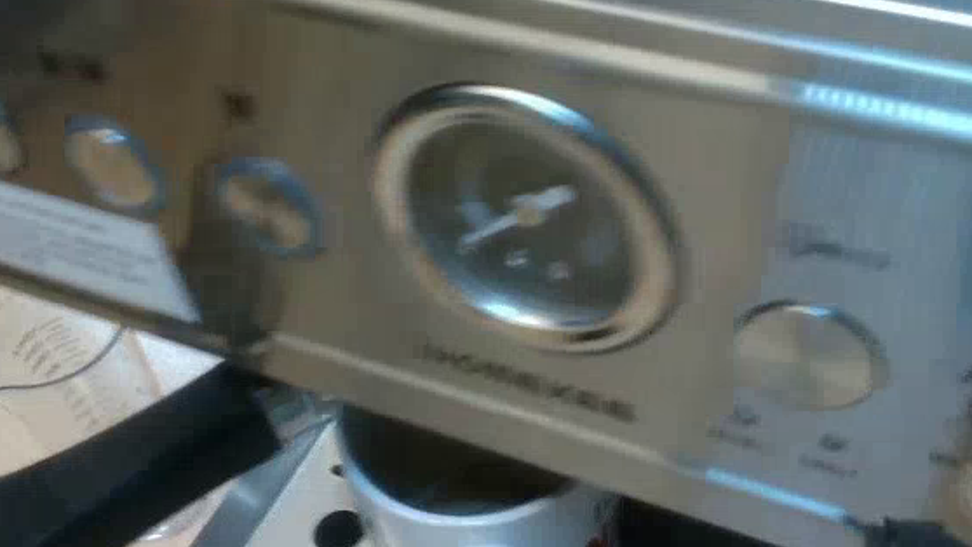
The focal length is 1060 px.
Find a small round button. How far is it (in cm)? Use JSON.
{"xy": [114, 162], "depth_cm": 17.6}
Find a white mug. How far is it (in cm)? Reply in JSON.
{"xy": [497, 546], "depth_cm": 27.9}
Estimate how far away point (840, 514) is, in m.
0.165
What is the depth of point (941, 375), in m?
0.136
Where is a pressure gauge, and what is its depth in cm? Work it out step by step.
Location: (519, 215)
Edge pixels: (383, 135), (671, 295)
Size in the image = √((671 - 383)² + (295 - 135)²) = 329 px
Actual size ≈ 4.5 cm
Distance from the camera = focal length · actual size / size in the image = 1060 · 4.5 / 329 = 14.5 cm
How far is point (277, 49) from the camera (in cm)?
14.2
